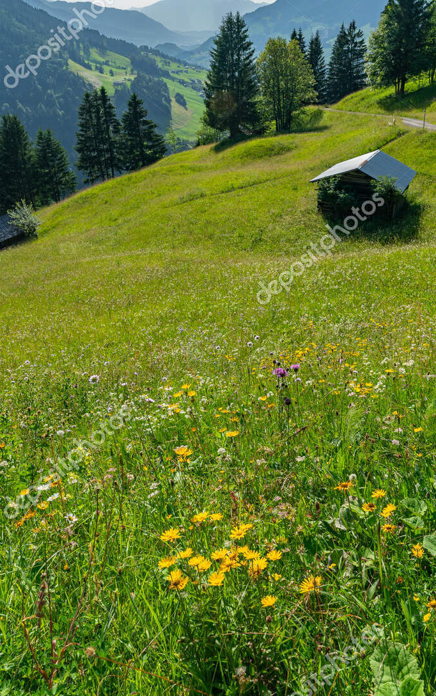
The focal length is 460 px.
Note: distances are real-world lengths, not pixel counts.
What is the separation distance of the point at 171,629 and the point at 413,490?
73.0 inches

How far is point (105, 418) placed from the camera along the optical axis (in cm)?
624

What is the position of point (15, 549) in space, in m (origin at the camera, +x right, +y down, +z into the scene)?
(-1.30, 1.31, 3.22)

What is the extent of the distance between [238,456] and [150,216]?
131ft

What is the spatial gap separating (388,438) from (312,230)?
91.0 feet

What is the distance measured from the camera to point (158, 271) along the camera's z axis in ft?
74.0

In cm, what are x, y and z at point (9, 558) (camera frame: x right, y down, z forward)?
(-132, 133, 317)

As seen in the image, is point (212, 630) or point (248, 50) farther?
point (248, 50)

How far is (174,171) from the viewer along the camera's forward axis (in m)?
55.2

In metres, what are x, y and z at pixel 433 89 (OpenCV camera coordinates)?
(27.97, -33.62, 56.64)

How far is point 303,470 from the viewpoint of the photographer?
358 centimetres

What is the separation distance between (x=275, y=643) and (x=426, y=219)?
93.0ft

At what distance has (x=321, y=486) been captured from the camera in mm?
3411

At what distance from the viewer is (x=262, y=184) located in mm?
40990

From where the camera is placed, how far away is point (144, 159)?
79484 millimetres

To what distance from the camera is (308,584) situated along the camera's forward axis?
225cm

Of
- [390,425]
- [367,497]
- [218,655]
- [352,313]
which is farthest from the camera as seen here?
[352,313]

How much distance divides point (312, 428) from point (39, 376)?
22.1 feet

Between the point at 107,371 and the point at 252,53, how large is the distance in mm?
73620

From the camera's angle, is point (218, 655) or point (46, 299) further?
point (46, 299)

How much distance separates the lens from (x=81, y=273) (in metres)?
27.0

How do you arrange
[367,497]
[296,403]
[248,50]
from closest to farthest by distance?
[367,497], [296,403], [248,50]

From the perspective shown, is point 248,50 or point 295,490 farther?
point 248,50
